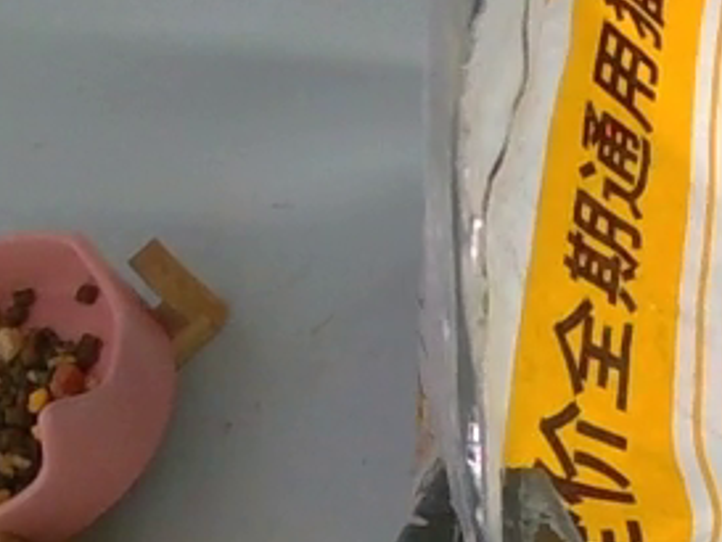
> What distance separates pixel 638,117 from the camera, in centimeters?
19.1
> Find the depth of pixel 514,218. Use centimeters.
16.6
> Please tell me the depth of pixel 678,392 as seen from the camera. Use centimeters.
17.9
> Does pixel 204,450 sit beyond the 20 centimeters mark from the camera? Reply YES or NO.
YES
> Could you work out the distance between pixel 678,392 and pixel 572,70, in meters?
0.055
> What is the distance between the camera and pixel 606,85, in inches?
7.4
